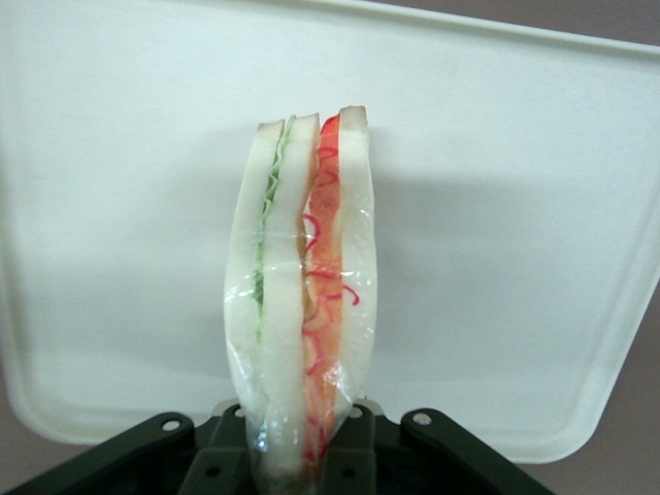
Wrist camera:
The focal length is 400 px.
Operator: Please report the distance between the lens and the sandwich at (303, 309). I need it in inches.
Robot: Around 4.3 inches.
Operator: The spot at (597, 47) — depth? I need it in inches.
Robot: Somewhere near 7.9 inches.
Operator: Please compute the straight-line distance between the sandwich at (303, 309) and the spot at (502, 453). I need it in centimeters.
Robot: I'd say 26.0 centimeters.
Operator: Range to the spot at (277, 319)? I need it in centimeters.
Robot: The depth is 10.8 centimeters.
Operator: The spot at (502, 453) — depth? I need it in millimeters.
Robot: 291 millimeters or so.
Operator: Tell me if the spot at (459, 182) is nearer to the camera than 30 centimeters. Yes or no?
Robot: Yes.
